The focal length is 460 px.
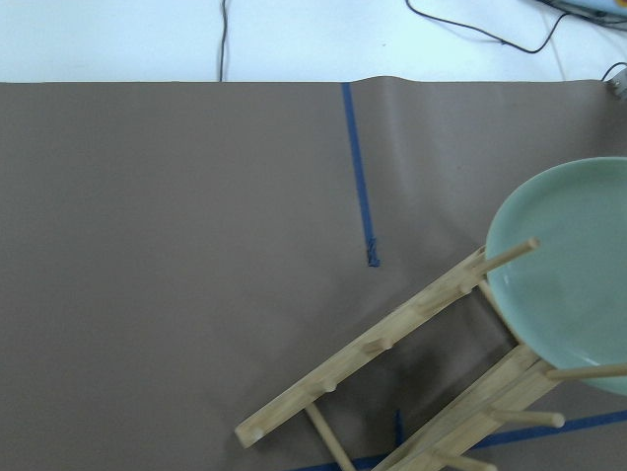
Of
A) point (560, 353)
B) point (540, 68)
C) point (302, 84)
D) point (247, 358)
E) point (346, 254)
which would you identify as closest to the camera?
point (560, 353)

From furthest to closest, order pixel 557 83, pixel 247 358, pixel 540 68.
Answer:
pixel 540 68 → pixel 557 83 → pixel 247 358

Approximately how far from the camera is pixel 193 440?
39.3 cm

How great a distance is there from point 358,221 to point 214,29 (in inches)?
14.18

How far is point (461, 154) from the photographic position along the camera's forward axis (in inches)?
21.07

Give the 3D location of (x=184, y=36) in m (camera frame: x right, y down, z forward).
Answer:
(-0.174, -0.269, 0.622)

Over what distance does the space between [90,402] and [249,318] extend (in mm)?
152

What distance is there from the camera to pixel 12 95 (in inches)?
18.32

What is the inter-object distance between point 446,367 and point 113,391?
308 millimetres

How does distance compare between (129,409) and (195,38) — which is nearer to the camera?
(129,409)

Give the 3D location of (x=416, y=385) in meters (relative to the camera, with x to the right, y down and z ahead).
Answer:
(0.099, 0.144, 0.440)

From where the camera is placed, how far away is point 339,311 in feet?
1.483

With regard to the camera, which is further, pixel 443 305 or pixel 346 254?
pixel 346 254

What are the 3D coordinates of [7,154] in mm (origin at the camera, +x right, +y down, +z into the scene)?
(-297, -79, 444)

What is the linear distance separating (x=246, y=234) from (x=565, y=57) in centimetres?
63.6

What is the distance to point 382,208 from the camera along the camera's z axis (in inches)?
19.51

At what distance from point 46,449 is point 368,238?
343 millimetres

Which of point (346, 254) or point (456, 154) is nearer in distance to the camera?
point (346, 254)

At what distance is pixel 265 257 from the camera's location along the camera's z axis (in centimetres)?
45.7

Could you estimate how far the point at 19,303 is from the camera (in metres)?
0.404

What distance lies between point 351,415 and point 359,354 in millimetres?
69

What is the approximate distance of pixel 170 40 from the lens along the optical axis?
61.5cm

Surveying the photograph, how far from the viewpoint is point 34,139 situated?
0.454m
